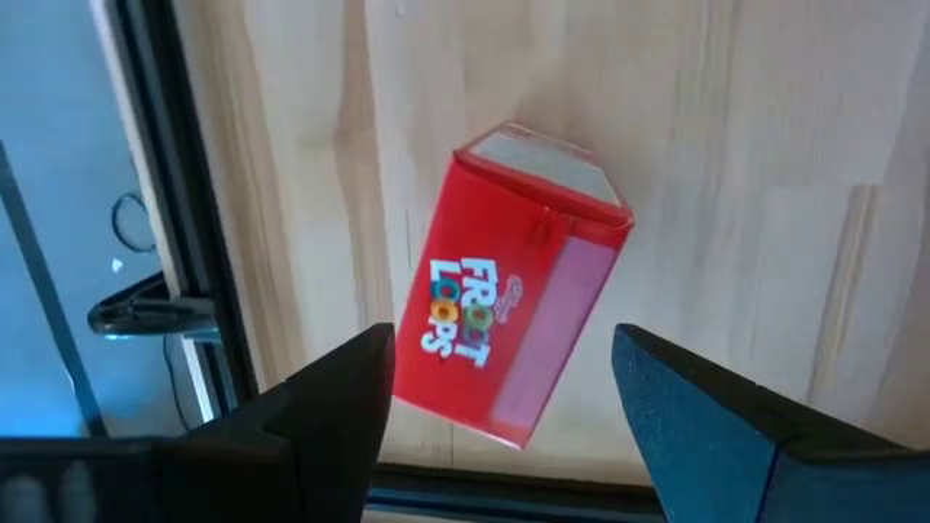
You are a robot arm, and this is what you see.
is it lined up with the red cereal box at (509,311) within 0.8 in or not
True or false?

true

